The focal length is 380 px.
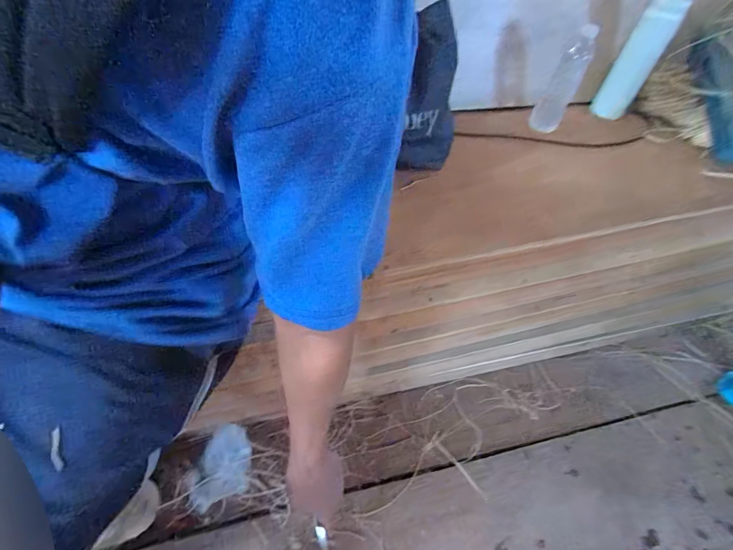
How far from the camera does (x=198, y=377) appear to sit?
15.05 inches

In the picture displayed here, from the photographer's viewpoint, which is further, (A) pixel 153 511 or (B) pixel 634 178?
(B) pixel 634 178

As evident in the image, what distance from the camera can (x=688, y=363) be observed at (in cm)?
84.0

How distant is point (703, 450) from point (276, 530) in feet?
2.61

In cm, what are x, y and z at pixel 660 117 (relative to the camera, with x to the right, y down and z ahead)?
(64.6, -34.5, 83.3)

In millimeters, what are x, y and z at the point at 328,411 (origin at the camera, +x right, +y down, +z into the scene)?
(-40, 144, 400)

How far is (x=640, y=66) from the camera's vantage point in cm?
80.4

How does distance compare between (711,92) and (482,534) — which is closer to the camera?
(482,534)

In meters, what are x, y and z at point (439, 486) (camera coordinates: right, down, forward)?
(0.122, 0.353, 0.633)

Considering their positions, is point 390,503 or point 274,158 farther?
point 390,503

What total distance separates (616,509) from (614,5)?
1010mm

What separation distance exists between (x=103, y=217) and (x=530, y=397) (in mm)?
769

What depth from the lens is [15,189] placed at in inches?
9.01

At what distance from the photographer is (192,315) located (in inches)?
13.86

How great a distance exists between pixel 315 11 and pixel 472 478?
2.249 feet

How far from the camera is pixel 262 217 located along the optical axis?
0.26m

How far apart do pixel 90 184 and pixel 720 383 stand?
1.13 metres

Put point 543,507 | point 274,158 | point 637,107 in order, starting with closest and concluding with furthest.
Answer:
point 274,158 → point 543,507 → point 637,107

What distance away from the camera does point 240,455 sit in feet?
2.05

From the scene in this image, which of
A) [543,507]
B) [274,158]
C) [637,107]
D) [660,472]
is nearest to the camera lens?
[274,158]

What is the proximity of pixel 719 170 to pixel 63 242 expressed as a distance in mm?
1046

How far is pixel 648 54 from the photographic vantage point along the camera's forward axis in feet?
2.58

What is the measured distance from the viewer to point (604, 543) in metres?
0.61
